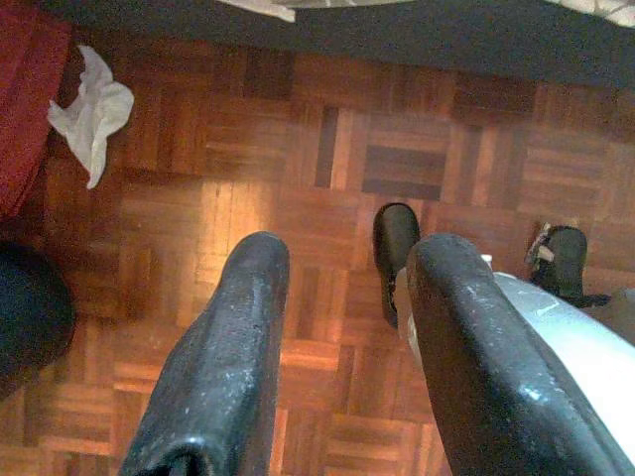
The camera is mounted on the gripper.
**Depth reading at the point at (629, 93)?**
25 in

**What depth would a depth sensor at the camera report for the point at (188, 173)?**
26 in

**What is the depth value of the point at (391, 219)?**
25 in

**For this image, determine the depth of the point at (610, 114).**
25 in

